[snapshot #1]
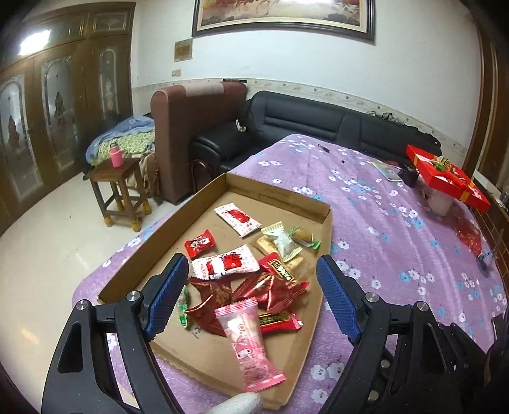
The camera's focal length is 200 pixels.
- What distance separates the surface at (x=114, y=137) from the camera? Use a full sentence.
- The depth at the surface at (x=114, y=137) is 169.2 centimeters.
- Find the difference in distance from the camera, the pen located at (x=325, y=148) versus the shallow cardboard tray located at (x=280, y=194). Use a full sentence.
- Along the optical axis, the pen located at (x=325, y=148) is offset behind the shallow cardboard tray located at (x=280, y=194) by 31.9 centimeters.
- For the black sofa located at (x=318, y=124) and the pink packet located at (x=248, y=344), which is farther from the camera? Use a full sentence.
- In this photo, of the black sofa located at (x=318, y=124) and the pink packet located at (x=248, y=344), the more distant one is the black sofa.
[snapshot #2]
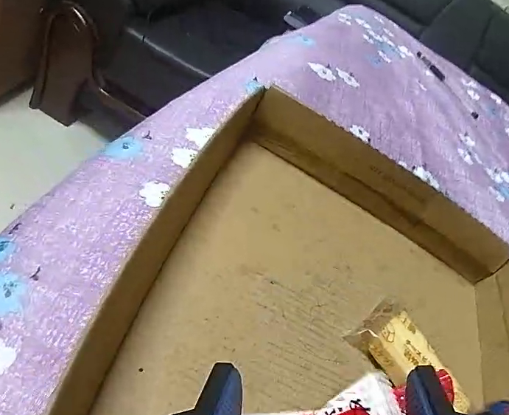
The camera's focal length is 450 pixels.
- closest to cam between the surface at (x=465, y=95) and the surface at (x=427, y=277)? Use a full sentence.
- Depth-wise, of the surface at (x=465, y=95) and the surface at (x=427, y=277), the nearer is the surface at (x=427, y=277).
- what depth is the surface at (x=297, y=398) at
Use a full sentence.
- The z-distance from the camera to the surface at (x=297, y=398) is 17.2 centimeters.
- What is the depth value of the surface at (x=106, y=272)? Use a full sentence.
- The camera sees the surface at (x=106, y=272) at a depth of 18.0 centimeters.
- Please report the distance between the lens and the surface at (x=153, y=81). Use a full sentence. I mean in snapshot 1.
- The surface at (x=153, y=81) appears at a camera distance of 212.0 centimeters.
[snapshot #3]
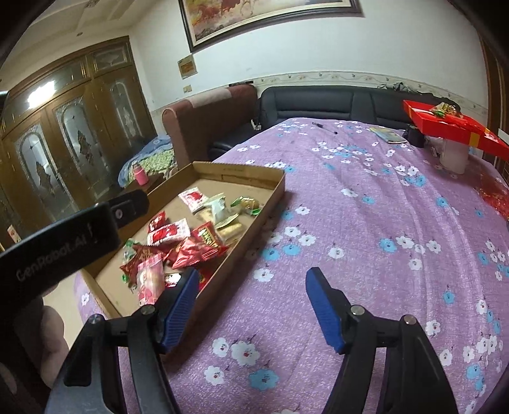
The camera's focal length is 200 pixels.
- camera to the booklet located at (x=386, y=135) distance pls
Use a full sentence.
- The booklet located at (x=386, y=135) appears at a camera distance of 43.9 centimeters.
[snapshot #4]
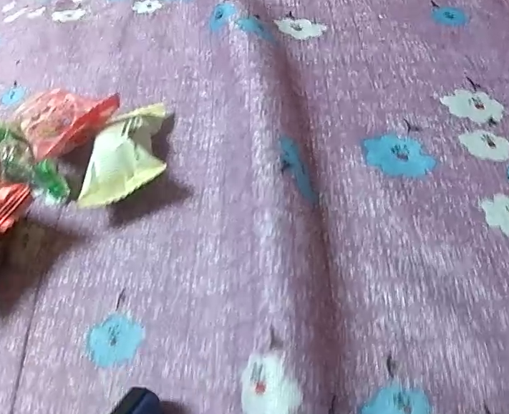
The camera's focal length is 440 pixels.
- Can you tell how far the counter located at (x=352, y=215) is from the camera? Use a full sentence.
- Relative to the camera, the counter located at (x=352, y=215) sits at a depth of 14.4 centimeters.
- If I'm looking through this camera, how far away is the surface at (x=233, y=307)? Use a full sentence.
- Measured from the camera, the surface at (x=233, y=307) is 12.9 centimeters away.
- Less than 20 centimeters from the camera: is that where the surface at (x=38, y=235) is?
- Yes.
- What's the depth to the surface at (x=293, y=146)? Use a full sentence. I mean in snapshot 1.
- From the lens, the surface at (x=293, y=146) is about 63.1 centimeters away.
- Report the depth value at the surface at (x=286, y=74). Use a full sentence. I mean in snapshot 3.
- Along the camera's viewing axis, the surface at (x=286, y=74) is 143.1 centimeters out.
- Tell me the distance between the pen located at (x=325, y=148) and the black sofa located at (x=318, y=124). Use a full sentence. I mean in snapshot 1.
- As the crow flies, the pen located at (x=325, y=148) to the black sofa located at (x=318, y=124) is 91.8 centimeters.
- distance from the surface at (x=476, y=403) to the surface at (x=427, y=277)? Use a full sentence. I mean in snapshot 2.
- The segment joining the surface at (x=476, y=403) and the surface at (x=427, y=277) has a length of 8.7 centimeters.
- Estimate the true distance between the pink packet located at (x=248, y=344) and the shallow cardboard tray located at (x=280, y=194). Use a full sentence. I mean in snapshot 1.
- In the real scene, the pink packet located at (x=248, y=344) and the shallow cardboard tray located at (x=280, y=194) are separated by 25.1 centimeters, point to point.
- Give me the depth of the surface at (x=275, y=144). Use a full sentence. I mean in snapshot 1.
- The surface at (x=275, y=144) appears at a camera distance of 61.7 centimeters.
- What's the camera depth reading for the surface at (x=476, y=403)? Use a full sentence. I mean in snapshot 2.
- From where the picture was taken, the surface at (x=476, y=403) is about 21.5 centimeters away.
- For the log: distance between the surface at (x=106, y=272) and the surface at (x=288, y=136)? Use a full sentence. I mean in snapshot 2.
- From the surface at (x=106, y=272) to the surface at (x=288, y=136) it is 14.2 centimeters.
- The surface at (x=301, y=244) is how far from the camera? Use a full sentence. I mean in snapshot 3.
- The camera is separated from the surface at (x=301, y=244) by 23.0 centimeters.
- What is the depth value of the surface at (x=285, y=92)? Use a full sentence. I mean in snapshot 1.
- The camera is separated from the surface at (x=285, y=92) by 159.8 centimeters.
